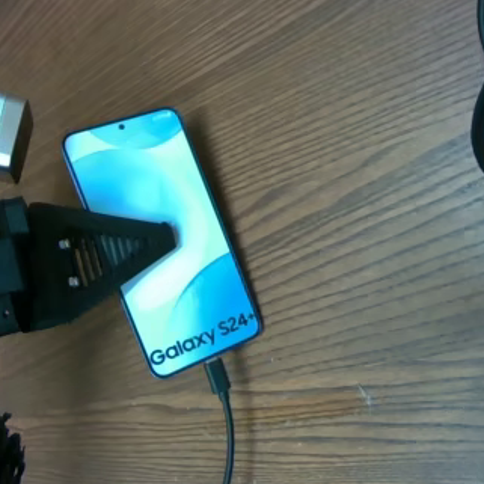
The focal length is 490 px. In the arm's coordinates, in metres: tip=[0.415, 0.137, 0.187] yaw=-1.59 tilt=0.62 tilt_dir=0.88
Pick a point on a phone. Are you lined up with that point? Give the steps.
Phone: pixel (131, 162)
Going straight down, the gripper lands at: (443, 310)
Offset right in the image ≈ -0.177 m
Offset up in the image ≈ 0.084 m
Image right, in the arm's axes = (cos(yaw), sin(yaw)) = (cos(-1.59), sin(-1.59)) = (-0.019, -1.000)
Image up, in the arm's axes = (-sin(yaw), cos(yaw)) = (1.000, -0.019)
Move = offset right × image right + offset up × image up = -0.177 × (-0.019, -1.000) + 0.084 × (1.000, -0.019) = (0.087, 0.175) m
Target = tip + move = (0.415, 0.137) + (0.087, 0.175) = (0.502, 0.312) m
Length of the move = √(0.087² + 0.175²) = 0.195 m
Lined up (within 0.02 m)? 0.195 ≥ 0.02, so no
